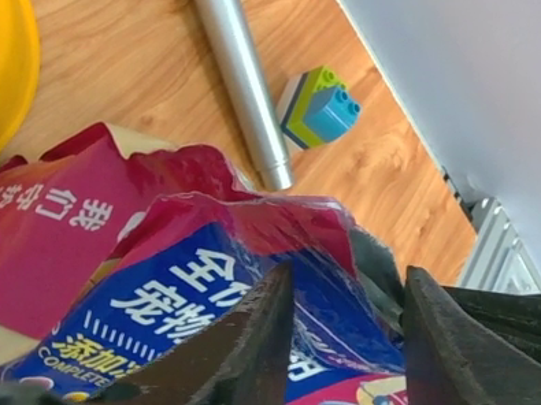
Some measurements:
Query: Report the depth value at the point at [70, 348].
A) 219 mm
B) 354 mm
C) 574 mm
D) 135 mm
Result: A
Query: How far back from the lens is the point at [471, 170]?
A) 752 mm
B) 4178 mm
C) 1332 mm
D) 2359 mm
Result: A
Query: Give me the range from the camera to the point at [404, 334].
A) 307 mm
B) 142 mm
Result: B
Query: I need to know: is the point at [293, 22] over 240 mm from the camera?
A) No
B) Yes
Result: B
